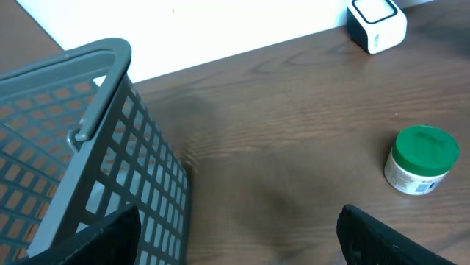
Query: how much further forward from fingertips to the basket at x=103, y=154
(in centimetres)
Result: 10.5 cm
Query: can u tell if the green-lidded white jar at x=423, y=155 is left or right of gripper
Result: right
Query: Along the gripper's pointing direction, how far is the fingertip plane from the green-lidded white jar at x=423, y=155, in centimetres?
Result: 18.2 cm
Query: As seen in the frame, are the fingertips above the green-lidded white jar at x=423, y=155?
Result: no
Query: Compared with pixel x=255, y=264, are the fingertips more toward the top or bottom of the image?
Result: top
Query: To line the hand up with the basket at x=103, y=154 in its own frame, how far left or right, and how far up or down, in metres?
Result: left 0.114 m / down 0.035 m
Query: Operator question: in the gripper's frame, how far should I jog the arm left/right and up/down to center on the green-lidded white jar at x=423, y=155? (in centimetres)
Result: right 23.3 cm / down 8.3 cm
